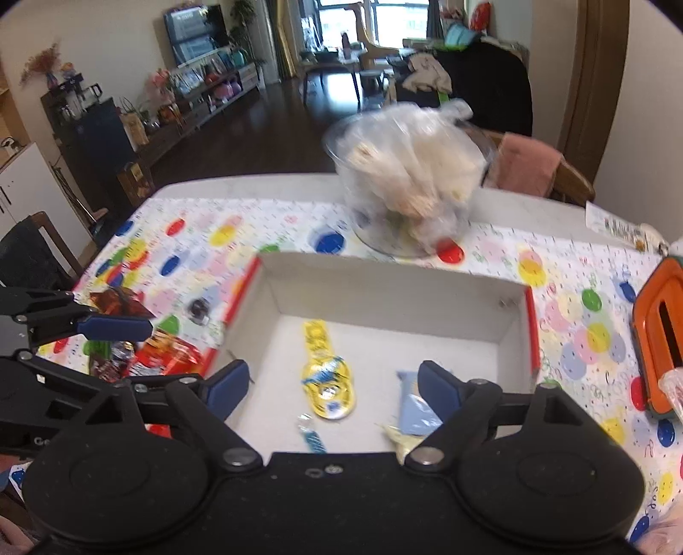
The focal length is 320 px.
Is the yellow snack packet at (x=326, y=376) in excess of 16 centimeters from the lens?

yes

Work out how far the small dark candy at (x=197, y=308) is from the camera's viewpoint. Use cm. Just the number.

42.2

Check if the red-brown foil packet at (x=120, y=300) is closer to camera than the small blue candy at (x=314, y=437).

no

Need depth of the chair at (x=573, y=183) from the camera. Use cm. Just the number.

54.4

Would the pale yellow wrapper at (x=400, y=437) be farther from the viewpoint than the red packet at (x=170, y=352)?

no

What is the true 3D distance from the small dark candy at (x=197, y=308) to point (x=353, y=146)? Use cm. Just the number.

30.1

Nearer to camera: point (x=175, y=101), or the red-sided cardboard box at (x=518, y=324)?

red-sided cardboard box at (x=518, y=324)

